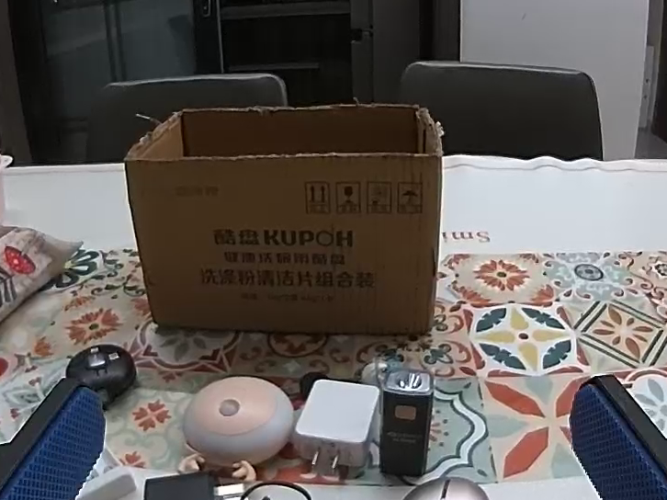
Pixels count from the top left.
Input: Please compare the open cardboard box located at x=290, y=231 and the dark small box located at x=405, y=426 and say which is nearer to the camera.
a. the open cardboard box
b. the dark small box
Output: b. the dark small box
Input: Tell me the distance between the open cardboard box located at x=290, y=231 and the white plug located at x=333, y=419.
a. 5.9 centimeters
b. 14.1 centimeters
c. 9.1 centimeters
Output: b. 14.1 centimeters
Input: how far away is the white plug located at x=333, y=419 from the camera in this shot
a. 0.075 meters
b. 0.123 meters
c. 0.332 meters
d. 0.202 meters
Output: c. 0.332 meters
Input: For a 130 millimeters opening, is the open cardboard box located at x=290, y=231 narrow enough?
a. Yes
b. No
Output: b. No
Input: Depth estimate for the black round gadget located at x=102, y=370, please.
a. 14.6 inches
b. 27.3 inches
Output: a. 14.6 inches
